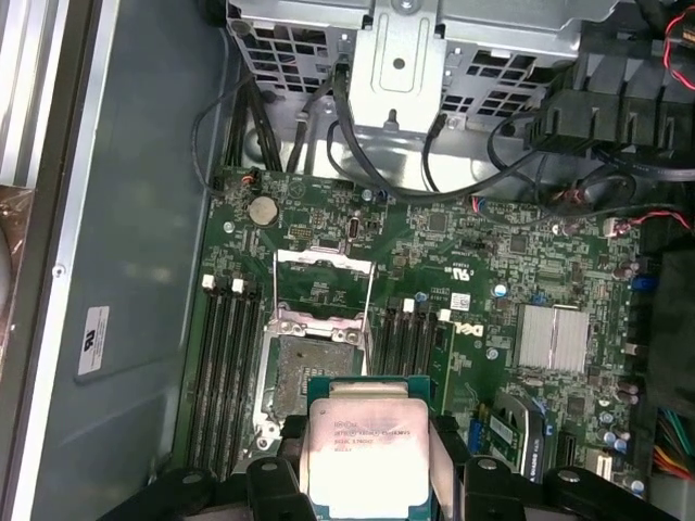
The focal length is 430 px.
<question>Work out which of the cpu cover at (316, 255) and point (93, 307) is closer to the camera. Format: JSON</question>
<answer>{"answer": "point (93, 307)"}</answer>
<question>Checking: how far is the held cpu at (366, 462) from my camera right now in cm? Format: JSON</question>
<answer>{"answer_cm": 15.2}</answer>
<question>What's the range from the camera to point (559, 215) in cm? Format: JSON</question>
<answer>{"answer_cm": 29.2}</answer>
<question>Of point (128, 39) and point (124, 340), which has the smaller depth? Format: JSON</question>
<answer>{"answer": "point (128, 39)"}</answer>
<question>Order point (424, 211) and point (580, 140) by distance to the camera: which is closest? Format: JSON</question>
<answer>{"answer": "point (580, 140)"}</answer>
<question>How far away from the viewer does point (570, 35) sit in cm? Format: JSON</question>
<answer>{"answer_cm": 22.8}</answer>
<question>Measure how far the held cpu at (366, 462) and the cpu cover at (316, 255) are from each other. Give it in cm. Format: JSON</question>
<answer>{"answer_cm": 17.3}</answer>
